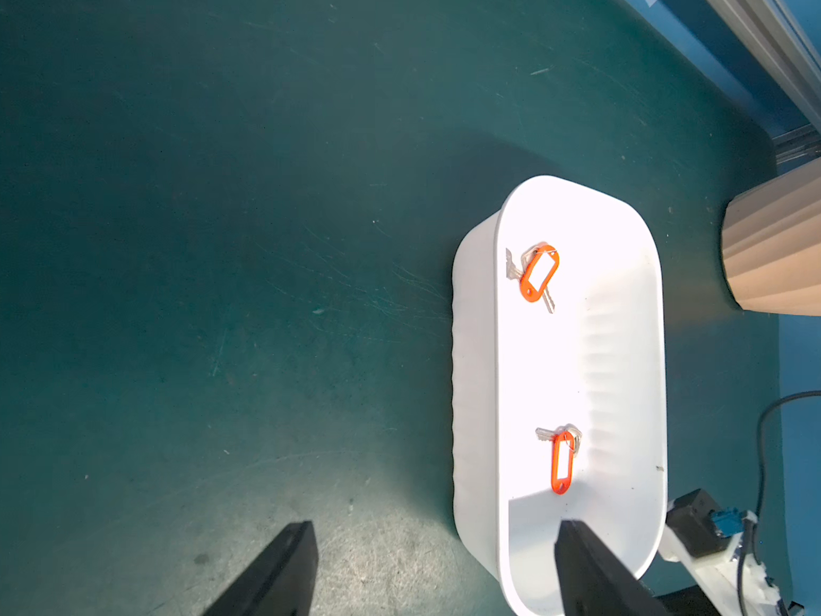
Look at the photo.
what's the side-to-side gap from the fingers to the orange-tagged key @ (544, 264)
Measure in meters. Just about 0.084 m to the right.
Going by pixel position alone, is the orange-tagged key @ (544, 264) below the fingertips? No.
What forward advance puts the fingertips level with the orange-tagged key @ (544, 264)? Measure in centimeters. Roughly 20.4 cm ahead of the tips.
